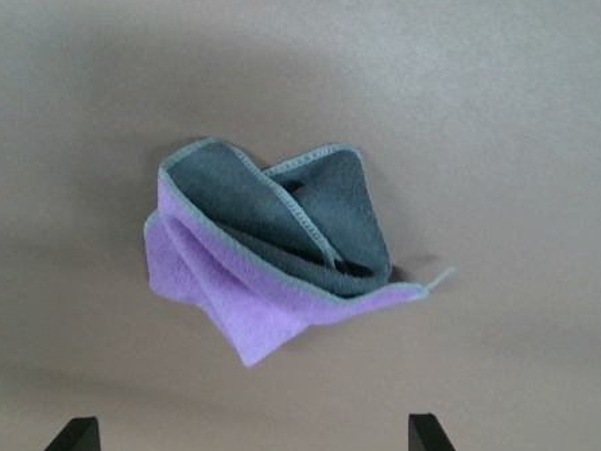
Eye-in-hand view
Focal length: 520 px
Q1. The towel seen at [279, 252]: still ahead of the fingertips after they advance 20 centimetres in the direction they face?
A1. no

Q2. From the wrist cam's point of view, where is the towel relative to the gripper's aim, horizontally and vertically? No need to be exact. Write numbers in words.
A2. one centimetre right, four centimetres up

